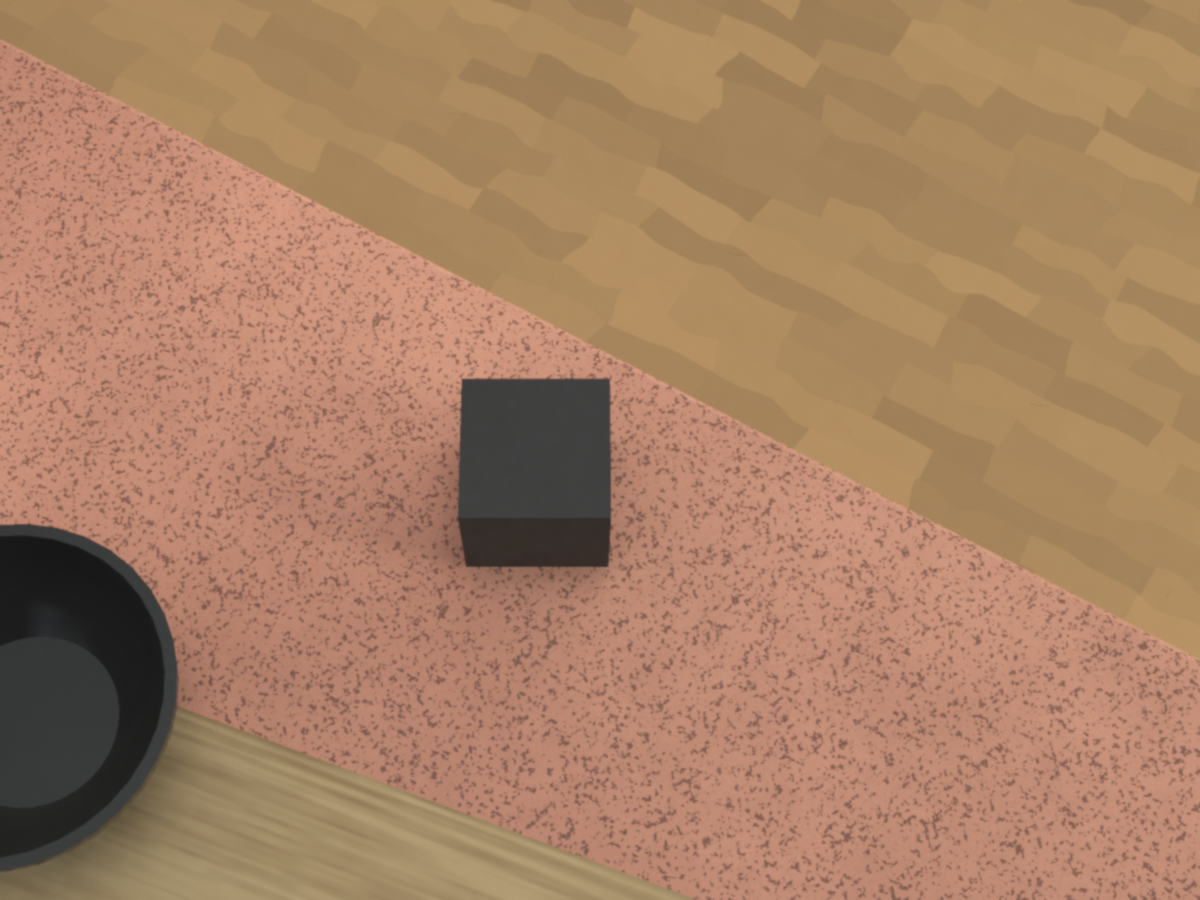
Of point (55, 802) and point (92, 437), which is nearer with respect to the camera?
point (55, 802)

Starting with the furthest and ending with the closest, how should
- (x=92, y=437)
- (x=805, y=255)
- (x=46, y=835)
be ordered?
(x=805, y=255) → (x=92, y=437) → (x=46, y=835)

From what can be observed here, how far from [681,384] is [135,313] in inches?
37.90

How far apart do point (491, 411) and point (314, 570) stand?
6.7cm

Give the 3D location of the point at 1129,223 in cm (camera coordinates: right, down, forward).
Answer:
(44.5, -19.0, 150.4)

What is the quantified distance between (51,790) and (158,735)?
0.043m

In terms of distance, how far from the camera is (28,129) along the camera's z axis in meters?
0.521

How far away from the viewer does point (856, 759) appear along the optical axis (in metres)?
0.454

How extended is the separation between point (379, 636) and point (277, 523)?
42 mm

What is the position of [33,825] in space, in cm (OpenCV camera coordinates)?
(-13.8, 9.1, 43.6)

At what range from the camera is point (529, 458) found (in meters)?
0.443

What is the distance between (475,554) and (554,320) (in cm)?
100.8

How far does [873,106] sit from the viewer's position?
1544 mm

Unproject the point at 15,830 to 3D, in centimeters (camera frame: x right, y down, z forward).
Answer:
(-14.2, 9.2, 43.4)

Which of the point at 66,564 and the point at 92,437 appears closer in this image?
the point at 66,564

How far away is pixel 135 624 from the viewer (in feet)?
1.464

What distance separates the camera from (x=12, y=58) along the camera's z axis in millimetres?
530

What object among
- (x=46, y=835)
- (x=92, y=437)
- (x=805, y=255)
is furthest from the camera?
(x=805, y=255)

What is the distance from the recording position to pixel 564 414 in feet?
1.469

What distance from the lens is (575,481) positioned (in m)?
0.441

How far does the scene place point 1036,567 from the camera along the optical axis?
1386 millimetres

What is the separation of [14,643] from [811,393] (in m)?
1.038

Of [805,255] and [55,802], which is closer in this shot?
[55,802]
